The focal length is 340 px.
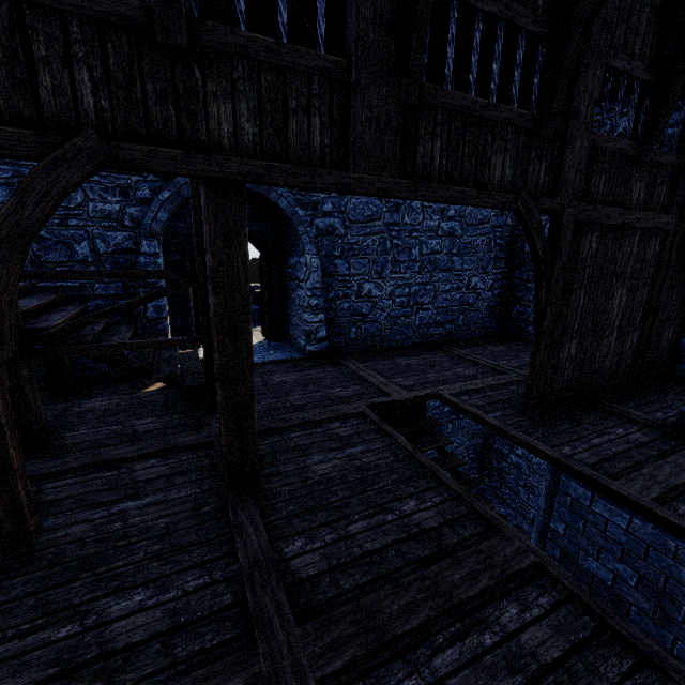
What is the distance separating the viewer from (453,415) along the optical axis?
1087 centimetres

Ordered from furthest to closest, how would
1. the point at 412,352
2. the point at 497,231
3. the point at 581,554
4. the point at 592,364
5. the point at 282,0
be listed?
the point at 497,231
the point at 412,352
the point at 592,364
the point at 581,554
the point at 282,0

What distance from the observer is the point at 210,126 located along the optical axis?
8.77 ft

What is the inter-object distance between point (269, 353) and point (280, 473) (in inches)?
185

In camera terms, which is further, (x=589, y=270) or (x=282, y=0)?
(x=589, y=270)

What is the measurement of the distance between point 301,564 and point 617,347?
6.36 meters

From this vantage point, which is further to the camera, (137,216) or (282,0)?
(137,216)

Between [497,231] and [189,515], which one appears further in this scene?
[497,231]

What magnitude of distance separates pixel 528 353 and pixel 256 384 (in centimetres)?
692

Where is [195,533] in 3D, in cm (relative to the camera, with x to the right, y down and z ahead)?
(-131, 171, 306)

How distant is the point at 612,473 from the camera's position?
4055 mm

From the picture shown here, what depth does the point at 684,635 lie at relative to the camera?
3234 mm

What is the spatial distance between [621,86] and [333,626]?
22.7ft

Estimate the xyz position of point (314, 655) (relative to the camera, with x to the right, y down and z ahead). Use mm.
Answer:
(-176, 1942, 2125)

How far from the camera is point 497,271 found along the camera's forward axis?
10.2m

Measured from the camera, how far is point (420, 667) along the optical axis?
6.91 feet

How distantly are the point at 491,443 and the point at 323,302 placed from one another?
8.02m

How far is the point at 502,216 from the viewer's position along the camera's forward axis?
32.0 feet

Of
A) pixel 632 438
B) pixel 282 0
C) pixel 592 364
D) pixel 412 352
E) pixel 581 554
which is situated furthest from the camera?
pixel 412 352

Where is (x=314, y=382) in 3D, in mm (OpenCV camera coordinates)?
(-552, 780, 6660)

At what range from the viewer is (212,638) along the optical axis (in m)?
2.24

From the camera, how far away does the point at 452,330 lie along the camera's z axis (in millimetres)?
9977

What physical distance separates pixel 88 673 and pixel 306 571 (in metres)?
1.41
